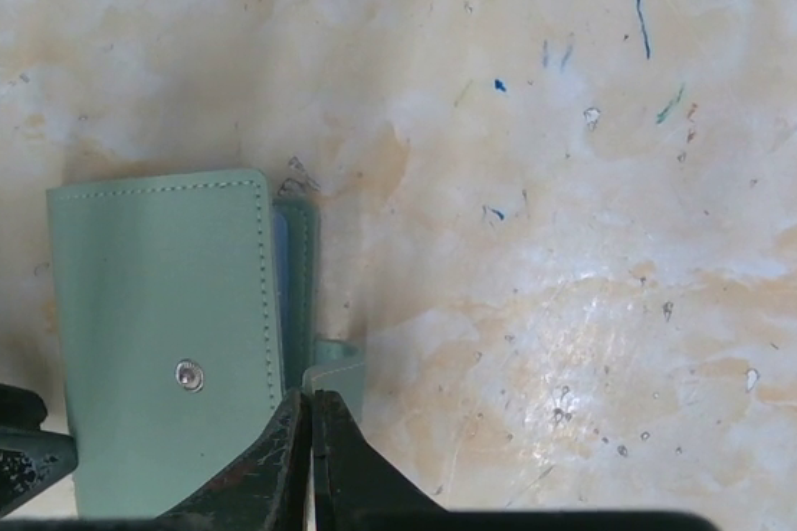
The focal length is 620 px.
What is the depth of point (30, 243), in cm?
19.8
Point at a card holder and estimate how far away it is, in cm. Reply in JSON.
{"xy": [186, 253], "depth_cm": 16.3}
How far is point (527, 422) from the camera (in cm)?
18.3
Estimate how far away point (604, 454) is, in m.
0.181
